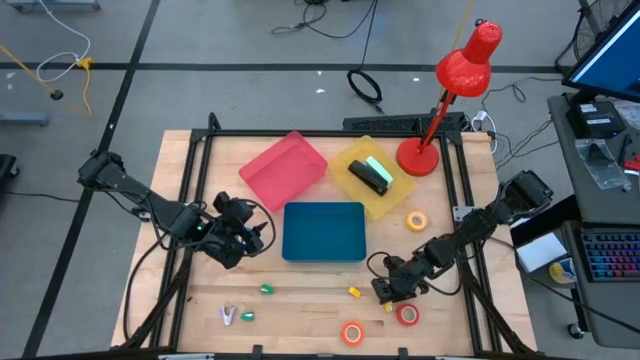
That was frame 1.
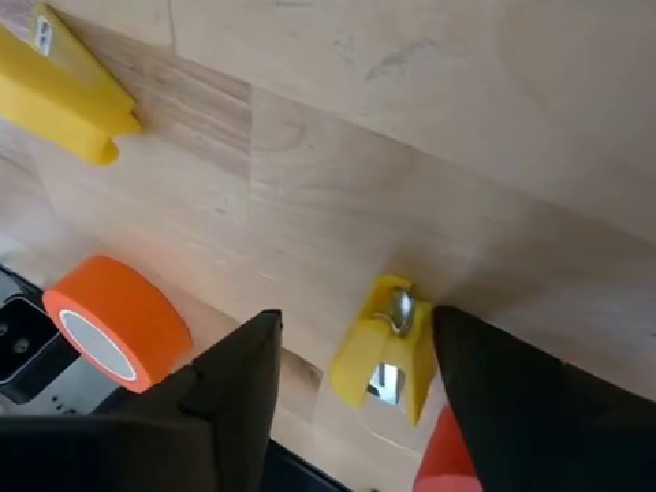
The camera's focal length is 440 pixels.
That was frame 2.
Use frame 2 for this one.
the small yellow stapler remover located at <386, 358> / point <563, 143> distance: 57 millimetres.
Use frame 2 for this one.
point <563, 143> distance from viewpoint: 73 millimetres.
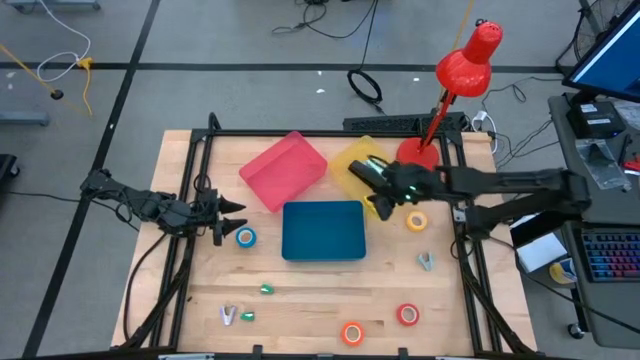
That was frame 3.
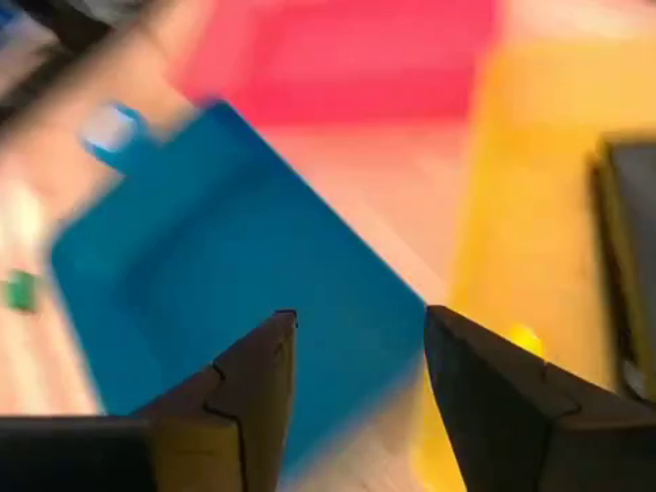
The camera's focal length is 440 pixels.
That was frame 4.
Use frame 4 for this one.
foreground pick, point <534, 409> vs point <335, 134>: Point <534, 409>.
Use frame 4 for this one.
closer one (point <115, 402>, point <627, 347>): Point <627, 347>.
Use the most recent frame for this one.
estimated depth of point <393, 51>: 386 millimetres.
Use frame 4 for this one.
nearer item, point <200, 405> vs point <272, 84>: Point <200, 405>.
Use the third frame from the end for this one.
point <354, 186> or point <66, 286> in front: Point <354, 186>.
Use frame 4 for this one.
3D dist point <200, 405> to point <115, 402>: 259 millimetres.
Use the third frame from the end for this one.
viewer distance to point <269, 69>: 90 millimetres.
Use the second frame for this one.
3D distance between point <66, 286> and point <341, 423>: 124 millimetres.
